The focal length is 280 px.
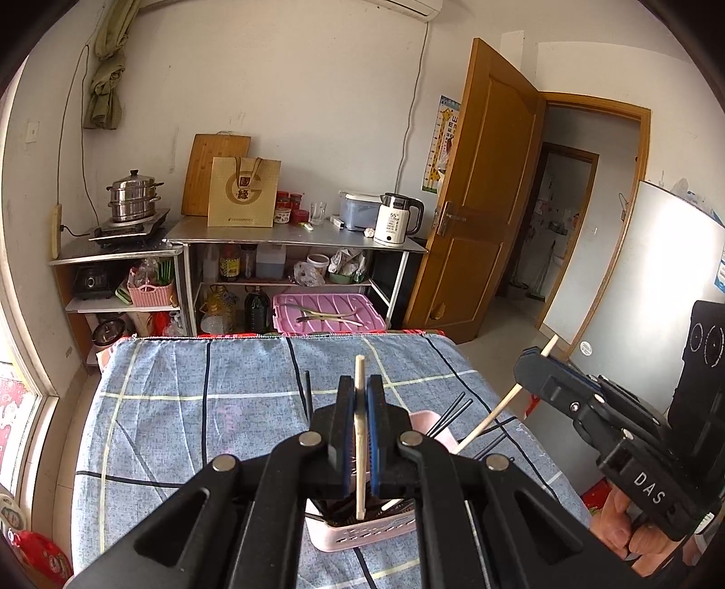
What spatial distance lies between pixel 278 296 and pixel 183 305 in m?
0.54

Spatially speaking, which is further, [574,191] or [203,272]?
[574,191]

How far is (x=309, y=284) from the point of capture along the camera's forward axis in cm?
151.2

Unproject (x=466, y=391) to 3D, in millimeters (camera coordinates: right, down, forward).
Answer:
(219, 162, 518)

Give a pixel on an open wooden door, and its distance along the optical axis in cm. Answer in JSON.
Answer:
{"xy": [476, 204], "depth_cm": 133.8}

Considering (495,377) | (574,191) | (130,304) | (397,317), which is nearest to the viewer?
(130,304)

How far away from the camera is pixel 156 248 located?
2.822ft

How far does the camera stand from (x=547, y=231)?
3.05 m

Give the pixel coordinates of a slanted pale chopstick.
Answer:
(487, 420)

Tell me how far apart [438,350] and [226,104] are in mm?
1475

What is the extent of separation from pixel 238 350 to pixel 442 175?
169.1 cm

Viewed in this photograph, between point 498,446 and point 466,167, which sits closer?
point 498,446

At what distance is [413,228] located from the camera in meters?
1.27

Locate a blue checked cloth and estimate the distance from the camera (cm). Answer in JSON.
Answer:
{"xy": [181, 408], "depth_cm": 35.2}

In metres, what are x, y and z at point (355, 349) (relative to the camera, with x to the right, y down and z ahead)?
(-0.007, 0.077, 0.572)

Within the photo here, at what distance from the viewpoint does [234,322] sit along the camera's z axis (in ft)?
4.89

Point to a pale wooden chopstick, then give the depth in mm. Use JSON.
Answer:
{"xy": [360, 453], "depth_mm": 111}

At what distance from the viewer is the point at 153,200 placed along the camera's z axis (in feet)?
2.97

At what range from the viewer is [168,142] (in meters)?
0.98

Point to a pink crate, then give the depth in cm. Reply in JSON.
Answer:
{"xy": [326, 313], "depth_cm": 139.5}

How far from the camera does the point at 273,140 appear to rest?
1.20 meters

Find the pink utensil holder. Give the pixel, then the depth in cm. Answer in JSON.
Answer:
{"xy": [363, 535], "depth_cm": 22.9}

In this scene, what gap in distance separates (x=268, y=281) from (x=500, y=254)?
148.6 centimetres
